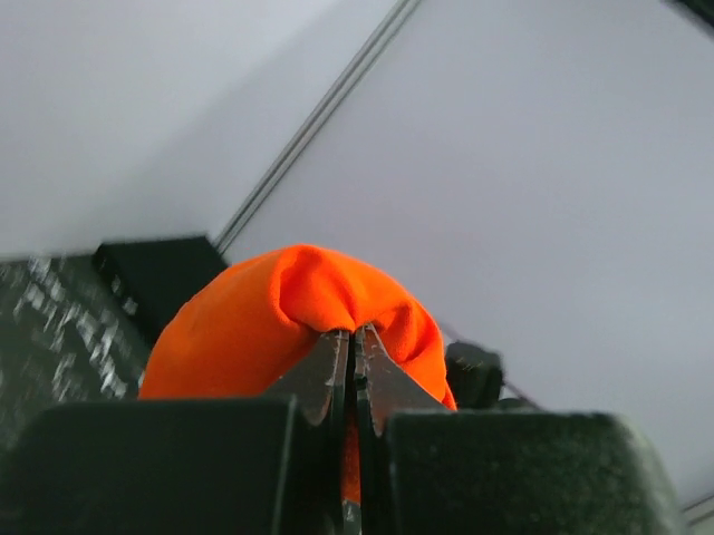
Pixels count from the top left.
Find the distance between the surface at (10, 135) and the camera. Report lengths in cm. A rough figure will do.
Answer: 52
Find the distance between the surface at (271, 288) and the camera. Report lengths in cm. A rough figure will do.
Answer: 12
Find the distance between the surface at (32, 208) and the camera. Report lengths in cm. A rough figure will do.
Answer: 63
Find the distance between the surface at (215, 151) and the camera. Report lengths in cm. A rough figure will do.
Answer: 82
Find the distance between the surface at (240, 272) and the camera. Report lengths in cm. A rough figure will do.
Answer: 14
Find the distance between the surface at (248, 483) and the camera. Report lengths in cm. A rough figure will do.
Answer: 3
